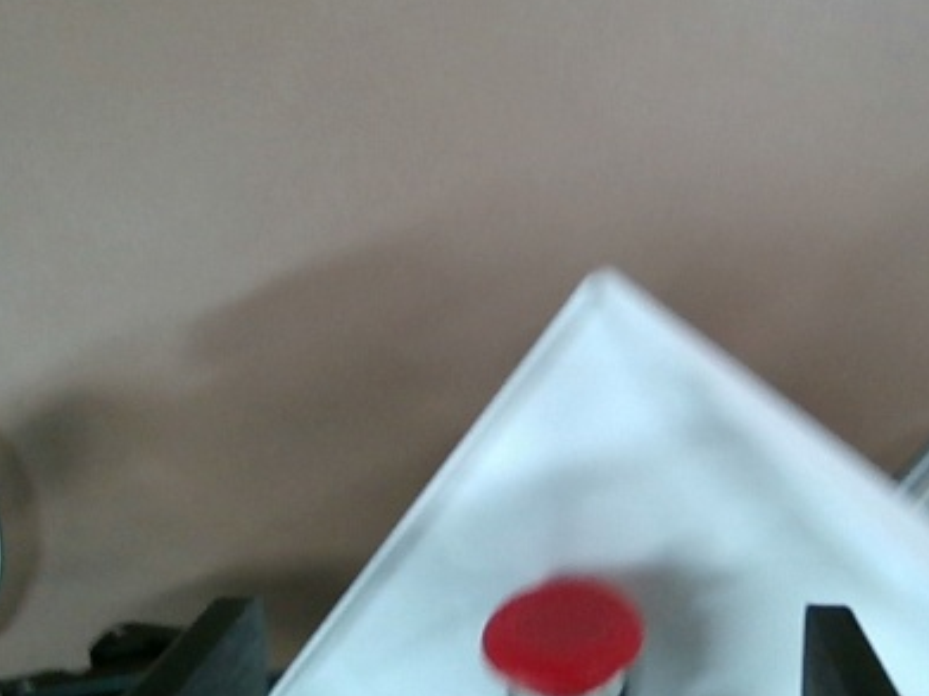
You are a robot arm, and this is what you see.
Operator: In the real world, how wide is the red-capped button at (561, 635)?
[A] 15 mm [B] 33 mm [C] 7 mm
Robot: B
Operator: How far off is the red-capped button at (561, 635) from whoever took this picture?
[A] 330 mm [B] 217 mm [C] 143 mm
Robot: B
